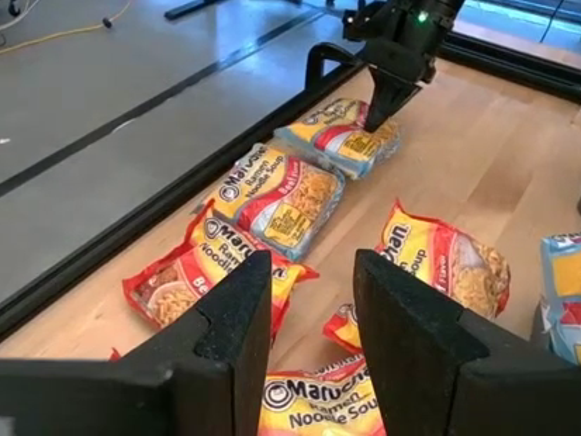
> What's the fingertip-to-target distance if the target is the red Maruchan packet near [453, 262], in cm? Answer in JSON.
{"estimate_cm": 30}
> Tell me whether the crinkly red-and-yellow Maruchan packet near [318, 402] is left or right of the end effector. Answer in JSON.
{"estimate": "right"}
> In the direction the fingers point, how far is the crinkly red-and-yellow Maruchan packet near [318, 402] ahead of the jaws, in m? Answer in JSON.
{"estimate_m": 0.14}
